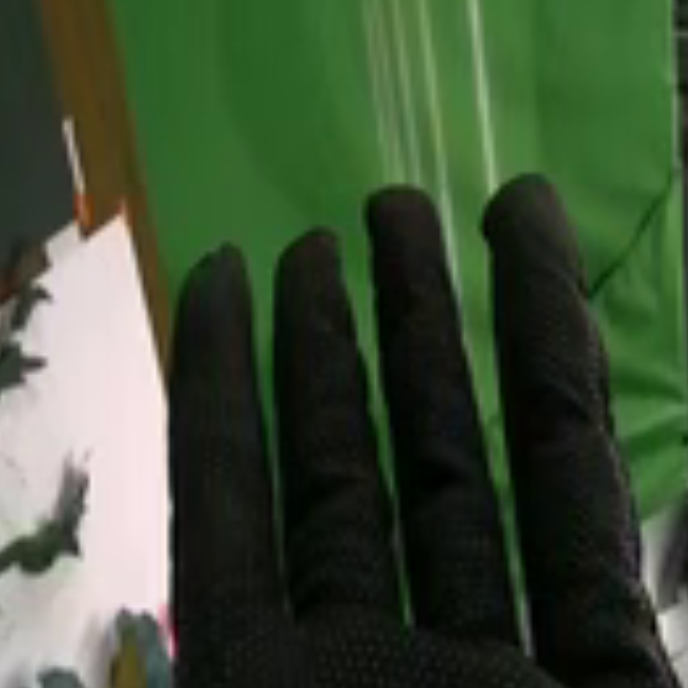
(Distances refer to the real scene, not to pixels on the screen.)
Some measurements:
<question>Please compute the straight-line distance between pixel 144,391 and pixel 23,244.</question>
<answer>0.119m</answer>
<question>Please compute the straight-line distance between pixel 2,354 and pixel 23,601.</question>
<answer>0.058m</answer>
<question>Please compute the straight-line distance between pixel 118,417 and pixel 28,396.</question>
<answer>0.083m</answer>
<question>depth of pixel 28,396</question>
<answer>0.273m</answer>
